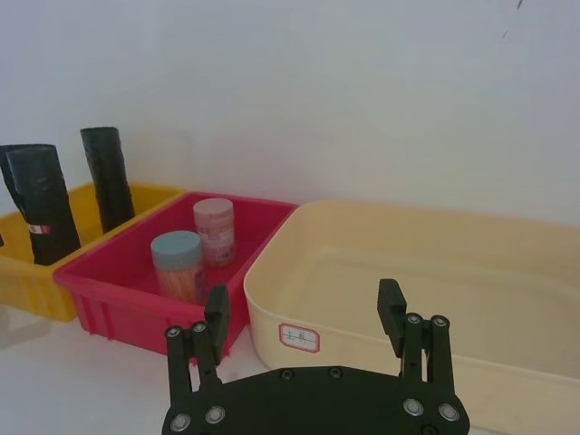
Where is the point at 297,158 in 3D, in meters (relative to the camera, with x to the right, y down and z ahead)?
(0.008, -0.080, 0.482)

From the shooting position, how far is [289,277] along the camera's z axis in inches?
16.65

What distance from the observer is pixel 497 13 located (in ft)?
1.137

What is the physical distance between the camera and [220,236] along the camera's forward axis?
43.6cm

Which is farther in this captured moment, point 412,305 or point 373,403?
point 412,305

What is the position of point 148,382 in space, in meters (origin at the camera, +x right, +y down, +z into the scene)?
(-0.125, 0.144, 0.307)

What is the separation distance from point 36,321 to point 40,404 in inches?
4.35

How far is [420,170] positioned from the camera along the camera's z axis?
436 millimetres

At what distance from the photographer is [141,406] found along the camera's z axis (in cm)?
28.8

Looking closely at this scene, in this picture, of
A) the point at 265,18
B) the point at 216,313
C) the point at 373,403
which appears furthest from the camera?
the point at 265,18

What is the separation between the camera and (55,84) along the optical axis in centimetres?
57.0

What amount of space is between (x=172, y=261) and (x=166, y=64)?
0.299 metres

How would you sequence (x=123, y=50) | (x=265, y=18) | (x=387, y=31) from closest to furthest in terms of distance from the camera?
1. (x=387, y=31)
2. (x=265, y=18)
3. (x=123, y=50)

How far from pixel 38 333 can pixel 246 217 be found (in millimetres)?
267

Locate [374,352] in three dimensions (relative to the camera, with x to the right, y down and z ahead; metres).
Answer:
(0.058, 0.094, 0.247)

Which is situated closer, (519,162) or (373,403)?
(373,403)

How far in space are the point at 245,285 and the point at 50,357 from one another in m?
0.203

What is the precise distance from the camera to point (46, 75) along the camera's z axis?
56.8 cm

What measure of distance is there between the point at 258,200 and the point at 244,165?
0.195 ft

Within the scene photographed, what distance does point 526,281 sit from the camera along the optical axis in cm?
41.7

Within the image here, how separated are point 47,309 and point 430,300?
0.411m

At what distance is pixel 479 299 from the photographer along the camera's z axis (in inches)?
15.58
